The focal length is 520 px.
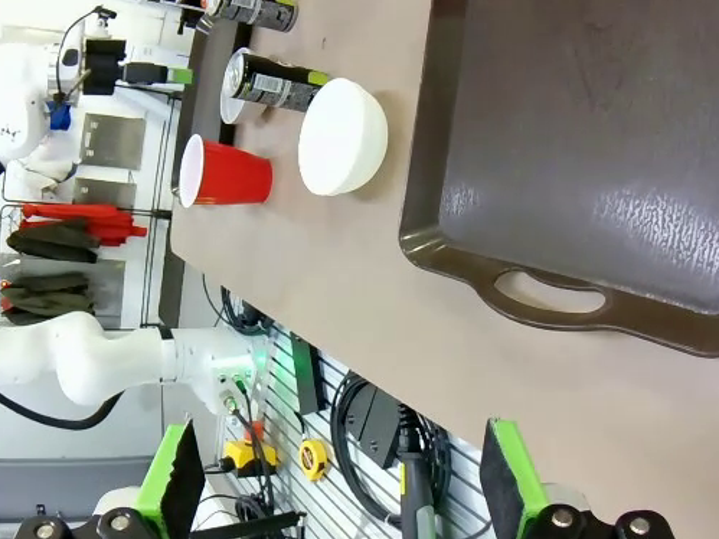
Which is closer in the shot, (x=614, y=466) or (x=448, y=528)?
(x=614, y=466)

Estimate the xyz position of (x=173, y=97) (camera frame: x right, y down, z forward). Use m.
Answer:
(-1.473, -1.394, 3.856)

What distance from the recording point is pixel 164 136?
153.97 inches

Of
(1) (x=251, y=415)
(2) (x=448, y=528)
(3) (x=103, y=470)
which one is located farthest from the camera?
(3) (x=103, y=470)

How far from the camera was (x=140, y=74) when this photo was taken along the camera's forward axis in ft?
2.255

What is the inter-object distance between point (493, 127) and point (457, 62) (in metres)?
0.075

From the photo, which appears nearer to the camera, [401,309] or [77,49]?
[401,309]

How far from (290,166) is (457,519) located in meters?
0.488

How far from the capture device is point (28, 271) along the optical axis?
3.534 metres

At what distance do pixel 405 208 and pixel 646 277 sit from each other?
0.204 metres

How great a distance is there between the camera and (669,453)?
252mm

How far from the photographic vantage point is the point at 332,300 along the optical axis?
55.9 centimetres

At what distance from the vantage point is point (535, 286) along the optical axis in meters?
0.343

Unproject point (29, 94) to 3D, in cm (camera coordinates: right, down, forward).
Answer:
(-45.2, -24.8, 59.4)

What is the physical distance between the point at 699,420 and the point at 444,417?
211 mm

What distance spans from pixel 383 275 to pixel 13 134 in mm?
552

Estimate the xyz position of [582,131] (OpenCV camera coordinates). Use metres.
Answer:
(0.147, -0.090, 0.313)

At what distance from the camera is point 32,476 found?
12.864 ft

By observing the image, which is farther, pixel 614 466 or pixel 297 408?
pixel 297 408

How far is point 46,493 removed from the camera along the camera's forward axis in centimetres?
401.3

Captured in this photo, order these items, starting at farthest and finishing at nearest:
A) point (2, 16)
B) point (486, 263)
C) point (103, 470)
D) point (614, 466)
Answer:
point (103, 470) → point (2, 16) → point (486, 263) → point (614, 466)

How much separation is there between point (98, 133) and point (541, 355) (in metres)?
4.041

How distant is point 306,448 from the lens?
2.763 feet
